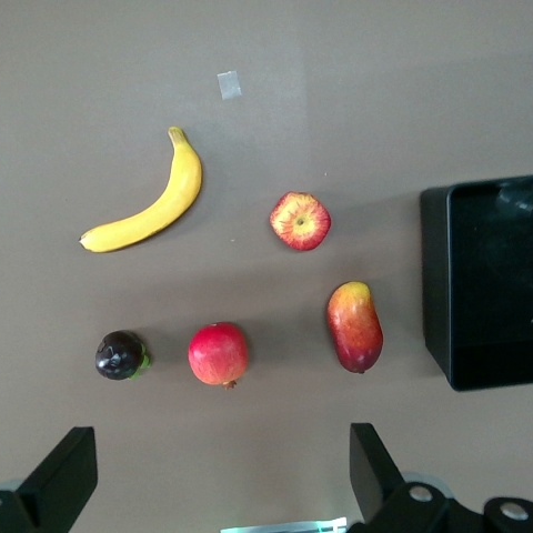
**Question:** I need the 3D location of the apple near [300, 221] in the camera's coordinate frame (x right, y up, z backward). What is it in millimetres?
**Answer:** [54, 58, -499]

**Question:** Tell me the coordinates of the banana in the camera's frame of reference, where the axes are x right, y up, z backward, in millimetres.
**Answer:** [-163, 46, -529]

